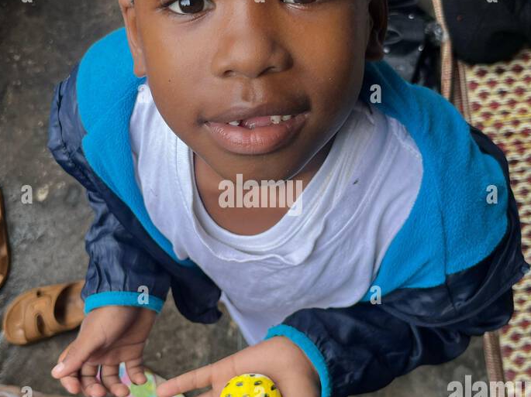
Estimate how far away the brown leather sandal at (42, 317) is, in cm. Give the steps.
Opposite edges: (2, 323), (83, 305)
True size ≈ 23.6 cm
Size in the image = √((83 − 2)² + (323 − 305)²) = 83 px
Focal length ≈ 780 px
Distance from the camera = focal length × true size ÷ size in the image = 780 × 23.6 ÷ 83 = 221.8 cm
